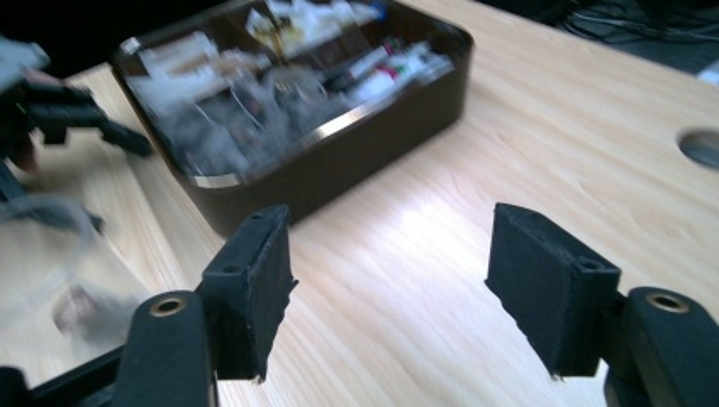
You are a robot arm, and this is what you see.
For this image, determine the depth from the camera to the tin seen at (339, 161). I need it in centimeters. Depth: 26.1 centimeters.
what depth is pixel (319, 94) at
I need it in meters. About 0.283 meters from the camera.
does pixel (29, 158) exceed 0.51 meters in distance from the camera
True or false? False
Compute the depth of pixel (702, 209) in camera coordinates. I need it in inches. It's 9.8 inches away.
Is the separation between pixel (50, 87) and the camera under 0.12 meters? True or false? False
